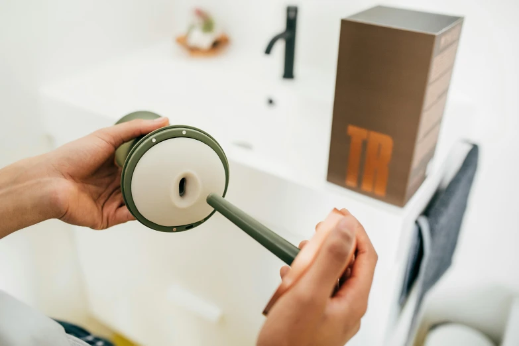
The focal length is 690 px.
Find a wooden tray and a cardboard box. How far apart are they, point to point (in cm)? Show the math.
Wooden tray: at (205, 52), depth ≈ 152.1 cm
Cardboard box: at (389, 99), depth ≈ 94.7 cm
Gap in the image plane ≈ 34.0 cm
Depth gap = 152.1 − 94.7 = 57.4 cm
Total distance = √(gap in the image plane² + depth gap²) = √(34.0² + 57.4²) = 66.7 cm
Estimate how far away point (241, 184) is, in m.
1.125
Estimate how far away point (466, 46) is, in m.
1.246
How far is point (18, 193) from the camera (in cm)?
97.2
